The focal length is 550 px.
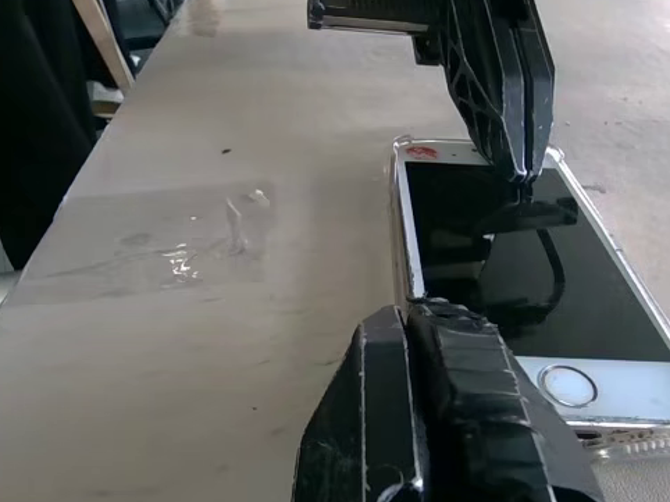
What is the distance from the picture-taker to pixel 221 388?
12.5 cm

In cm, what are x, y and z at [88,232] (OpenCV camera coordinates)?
(-8.2, -0.6, 18.4)

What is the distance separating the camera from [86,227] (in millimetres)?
187

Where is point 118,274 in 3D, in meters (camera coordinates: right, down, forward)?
(-0.064, 0.007, 0.163)

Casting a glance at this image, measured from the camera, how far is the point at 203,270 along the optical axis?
16.0 cm

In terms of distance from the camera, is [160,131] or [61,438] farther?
[160,131]

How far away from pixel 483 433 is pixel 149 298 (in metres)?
0.115

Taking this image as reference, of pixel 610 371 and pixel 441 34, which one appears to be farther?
pixel 441 34

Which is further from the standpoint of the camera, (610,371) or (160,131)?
(160,131)

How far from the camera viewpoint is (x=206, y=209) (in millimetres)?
187

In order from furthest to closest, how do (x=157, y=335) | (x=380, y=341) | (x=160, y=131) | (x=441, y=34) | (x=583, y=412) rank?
(x=160, y=131) > (x=441, y=34) > (x=157, y=335) > (x=583, y=412) > (x=380, y=341)

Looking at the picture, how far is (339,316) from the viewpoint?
14.5 centimetres

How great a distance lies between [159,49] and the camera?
331mm

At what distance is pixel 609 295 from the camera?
0.144 m

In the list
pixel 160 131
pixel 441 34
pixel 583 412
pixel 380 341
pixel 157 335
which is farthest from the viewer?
pixel 160 131

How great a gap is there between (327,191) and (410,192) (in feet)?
0.112

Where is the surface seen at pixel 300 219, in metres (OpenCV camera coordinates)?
(-0.011, -0.010, 0.180)

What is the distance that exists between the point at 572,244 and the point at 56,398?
0.469 ft

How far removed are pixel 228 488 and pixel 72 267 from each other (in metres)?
0.096

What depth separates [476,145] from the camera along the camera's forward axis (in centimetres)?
18.8

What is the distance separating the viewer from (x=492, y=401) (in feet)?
0.207

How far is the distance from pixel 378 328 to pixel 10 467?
0.088m

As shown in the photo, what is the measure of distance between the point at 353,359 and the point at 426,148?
0.425 feet
